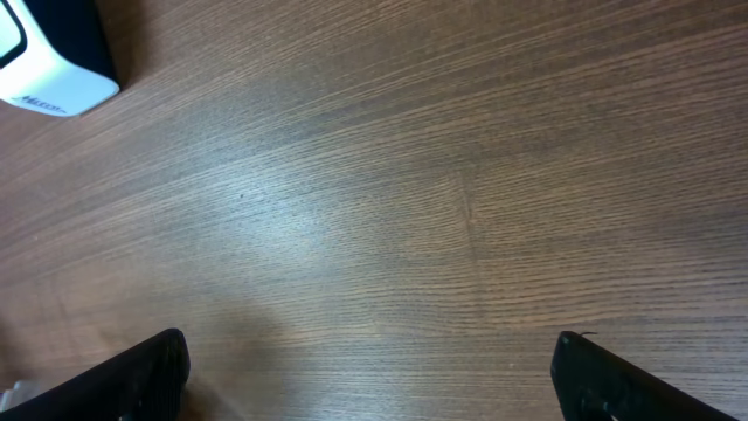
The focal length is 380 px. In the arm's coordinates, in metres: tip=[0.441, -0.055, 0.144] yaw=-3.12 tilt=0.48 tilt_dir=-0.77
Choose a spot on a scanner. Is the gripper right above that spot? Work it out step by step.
Scanner: pixel (48, 59)
Where the gripper would land: (455, 242)
Gap right in the image ≈ -0.294 m
Gap up in the image ≈ 0.127 m
Image right, in the arm's axes = (cos(yaw), sin(yaw)) = (cos(-3.12), sin(-3.12)) = (-1.000, -0.022)
Image up, in the arm's axes = (-sin(yaw), cos(yaw)) = (0.022, -1.000)
Move = gap right · image right + gap up · image up = -0.294 · (-1.000, -0.022) + 0.127 · (0.022, -1.000) = (0.297, -0.121) m
Goal = tip + move = (0.441, -0.055) + (0.297, -0.121) = (0.738, -0.176) m
Length of the move = √(0.297² + (-0.121)²) = 0.321 m
Lined up (within 0.02 m)? 0.321 ≥ 0.02, so no
